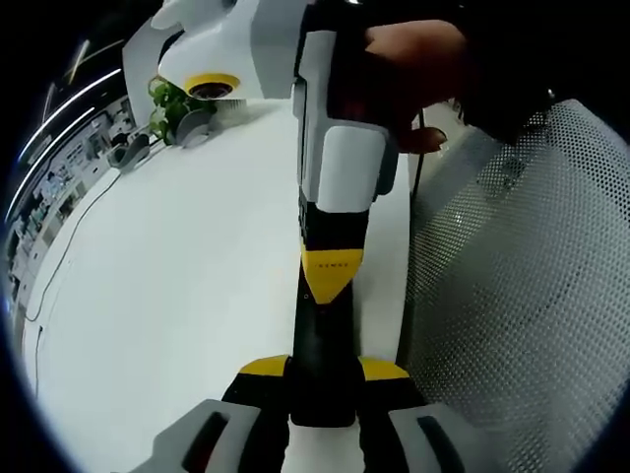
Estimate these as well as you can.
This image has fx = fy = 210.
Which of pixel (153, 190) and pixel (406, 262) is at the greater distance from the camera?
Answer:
Pixel (153, 190).
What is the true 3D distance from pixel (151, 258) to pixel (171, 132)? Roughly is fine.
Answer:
17 inches.
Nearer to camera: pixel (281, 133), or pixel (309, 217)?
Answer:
Pixel (309, 217).
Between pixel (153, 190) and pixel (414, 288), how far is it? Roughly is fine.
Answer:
17 inches.
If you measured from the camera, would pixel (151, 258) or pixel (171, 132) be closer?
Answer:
Pixel (151, 258).
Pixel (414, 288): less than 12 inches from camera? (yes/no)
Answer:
Yes.
